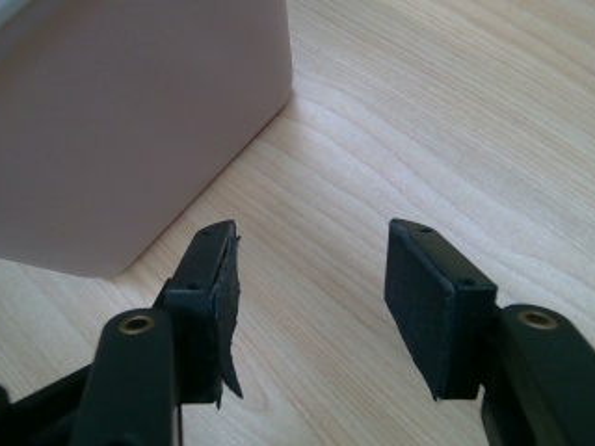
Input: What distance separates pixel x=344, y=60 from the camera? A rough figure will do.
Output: It's 9 in away.
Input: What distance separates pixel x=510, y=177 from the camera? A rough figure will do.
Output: It's 8 in away.
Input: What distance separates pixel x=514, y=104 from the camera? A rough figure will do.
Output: It's 8 in away.
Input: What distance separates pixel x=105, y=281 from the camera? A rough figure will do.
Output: It's 8 in away.
